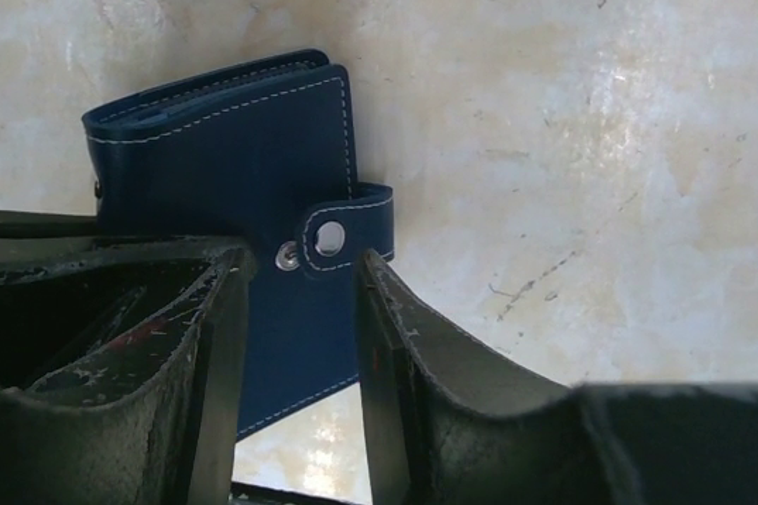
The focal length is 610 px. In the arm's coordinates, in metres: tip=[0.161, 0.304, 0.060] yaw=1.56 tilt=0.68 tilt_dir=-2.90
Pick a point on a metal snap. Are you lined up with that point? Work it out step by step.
Metal snap: at (331, 234)
Going straight down, the gripper lands at: (316, 235)
Gap right in the picture: about 0.004 m
Gap up in the picture: about -0.001 m
Picture right, in the arm's axes = (cos(yaw), sin(yaw)) = (cos(1.56), sin(1.56)) = (0.011, 1.000)
Picture up, in the arm's axes = (-sin(yaw), cos(yaw)) = (-1.000, 0.011)
Move = gap right * picture right + gap up * picture up = 0.004 * (0.011, 1.000) + (-0.001) * (-1.000, 0.011) = (0.001, 0.004) m
Target = tip + move = (0.161, 0.304) + (0.001, 0.004) = (0.162, 0.308) m
Length of the move = sqrt(0.001^2 + 0.004^2) = 0.004 m
Lined up (within 0.02 m)? 0.004 < 0.02, so yes
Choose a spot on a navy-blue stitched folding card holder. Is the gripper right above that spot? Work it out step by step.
Navy-blue stitched folding card holder: at (222, 150)
Going straight down, the gripper lands at: (316, 235)
Gap right in the picture: about -0.021 m
Gap up in the picture: about 0.026 m
Picture right, in the arm's axes = (cos(yaw), sin(yaw)) = (cos(1.56), sin(1.56)) = (0.011, 1.000)
Picture up, in the arm's axes = (-sin(yaw), cos(yaw)) = (-1.000, 0.011)
Move = gap right * picture right + gap up * picture up = -0.021 * (0.011, 1.000) + 0.026 * (-1.000, 0.011) = (-0.026, -0.021) m
Target = tip + move = (0.161, 0.304) + (-0.026, -0.021) = (0.135, 0.283) m
Length of the move = sqrt((-0.026)^2 + (-0.021)^2) = 0.033 m
Lined up (within 0.02 m)? 0.033 >= 0.02, so no
